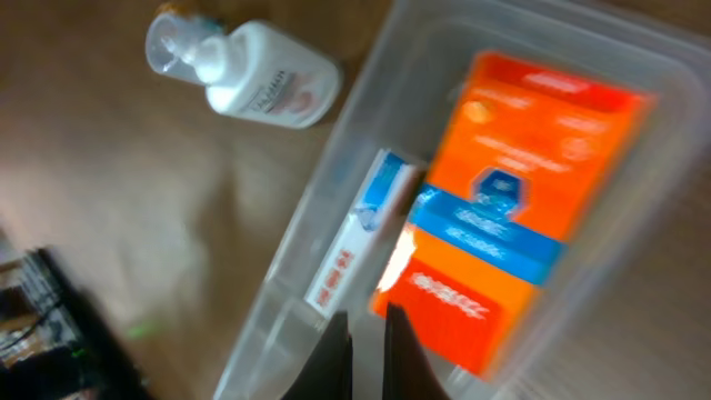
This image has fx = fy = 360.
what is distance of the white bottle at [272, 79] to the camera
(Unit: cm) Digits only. 23
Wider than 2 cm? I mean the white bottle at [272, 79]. Yes.
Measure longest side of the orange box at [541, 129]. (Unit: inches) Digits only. 6
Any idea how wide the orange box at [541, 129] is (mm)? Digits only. 68
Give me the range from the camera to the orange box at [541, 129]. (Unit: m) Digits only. 0.16
